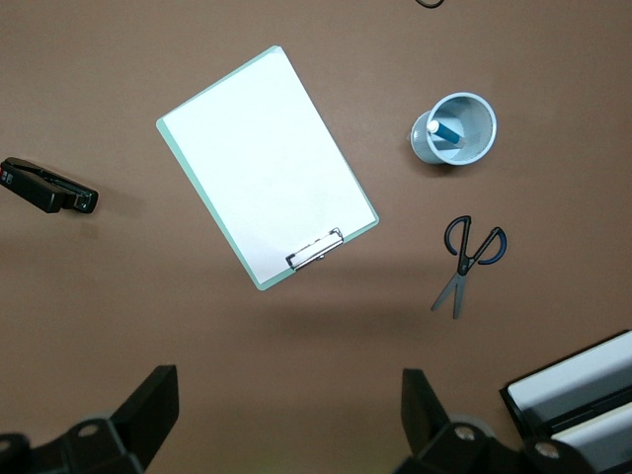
Operator: Is the gripper going to be short of the blue marker even after moving 48 centimetres in the direction it points?
A. Yes
B. No
Robot: B.
Operator: Which one, up or down in the camera frame, makes the tool point straight at the blue marker?
A. up
B. down
Robot: A.
Operator: How far across, left or right, is the blue marker from the jaws?
A. 16 centimetres right
B. 16 centimetres left
Robot: A.
